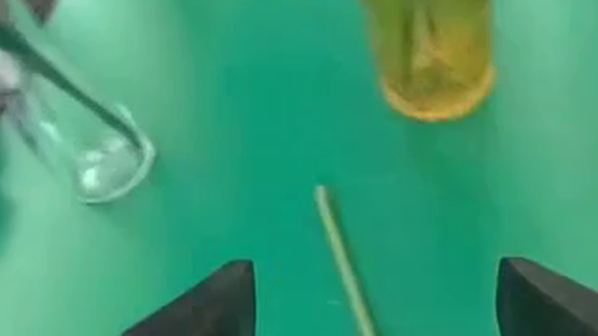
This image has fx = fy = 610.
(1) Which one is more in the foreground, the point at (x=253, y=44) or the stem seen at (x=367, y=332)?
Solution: The stem seen at (x=367, y=332)
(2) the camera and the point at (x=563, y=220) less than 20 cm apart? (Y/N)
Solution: N
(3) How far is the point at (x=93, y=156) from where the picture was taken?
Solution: Approximately 37.6 cm
